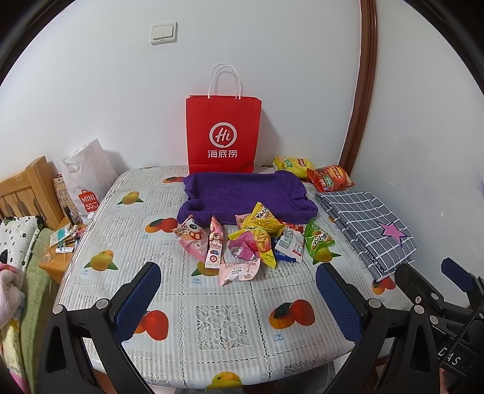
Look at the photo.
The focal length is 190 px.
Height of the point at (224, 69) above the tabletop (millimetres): 371
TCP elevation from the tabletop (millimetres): 186
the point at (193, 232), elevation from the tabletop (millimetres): 52
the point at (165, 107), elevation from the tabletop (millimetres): 236
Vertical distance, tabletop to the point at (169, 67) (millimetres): 384
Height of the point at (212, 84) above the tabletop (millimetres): 313
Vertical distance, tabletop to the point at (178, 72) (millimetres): 359
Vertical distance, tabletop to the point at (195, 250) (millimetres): 19
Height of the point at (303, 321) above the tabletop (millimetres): 0
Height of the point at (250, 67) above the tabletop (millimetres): 386
